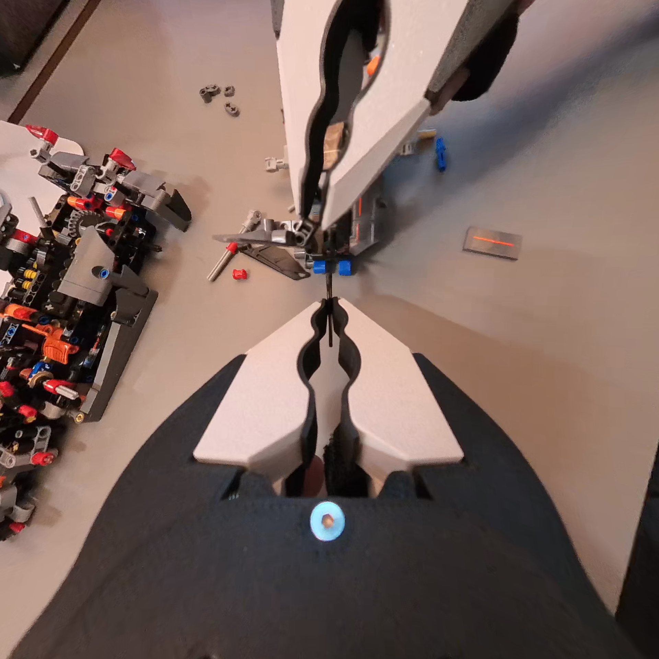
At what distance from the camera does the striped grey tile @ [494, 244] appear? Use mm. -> 173 mm
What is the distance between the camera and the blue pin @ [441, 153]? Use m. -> 0.190 m
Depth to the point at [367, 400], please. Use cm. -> 7.8 cm
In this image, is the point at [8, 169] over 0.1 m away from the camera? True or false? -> true
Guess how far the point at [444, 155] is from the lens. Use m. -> 0.189 m
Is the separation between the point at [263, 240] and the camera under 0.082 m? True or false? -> false
